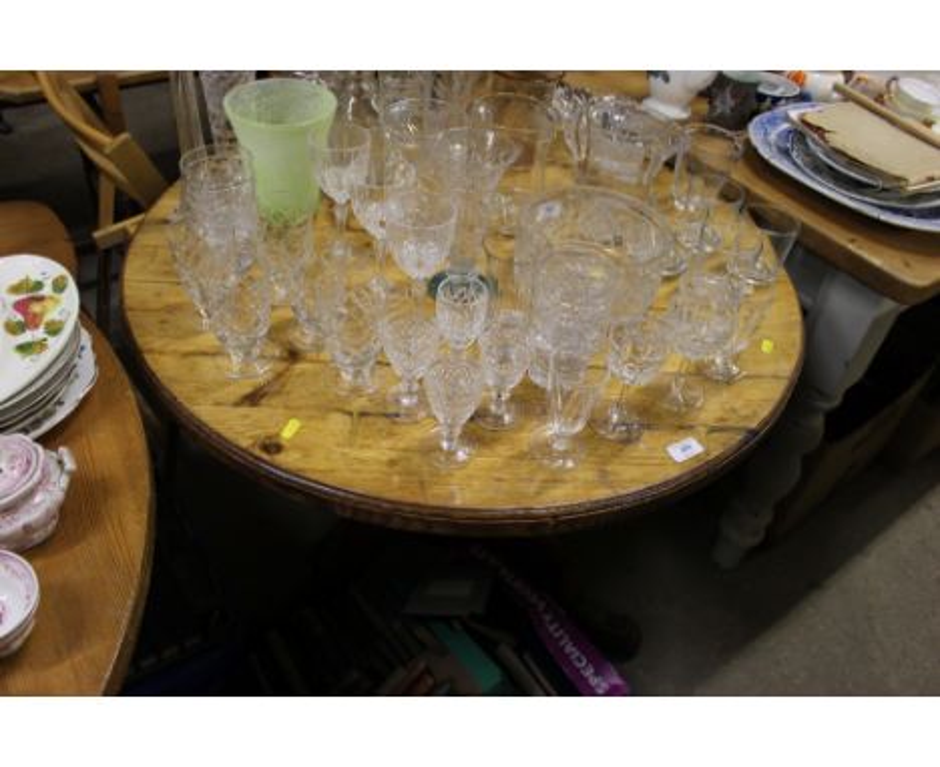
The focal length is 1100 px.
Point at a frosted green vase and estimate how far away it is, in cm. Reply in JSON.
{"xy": [282, 141], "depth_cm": 141.4}
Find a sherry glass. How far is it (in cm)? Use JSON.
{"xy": [352, 320], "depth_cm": 136.2}
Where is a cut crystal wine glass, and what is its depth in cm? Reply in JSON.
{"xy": [699, 330], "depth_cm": 135.5}
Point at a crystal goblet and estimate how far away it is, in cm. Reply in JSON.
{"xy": [631, 372], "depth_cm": 130.8}
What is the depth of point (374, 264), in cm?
147.3
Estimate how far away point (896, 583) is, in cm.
193.2
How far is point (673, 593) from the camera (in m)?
1.880
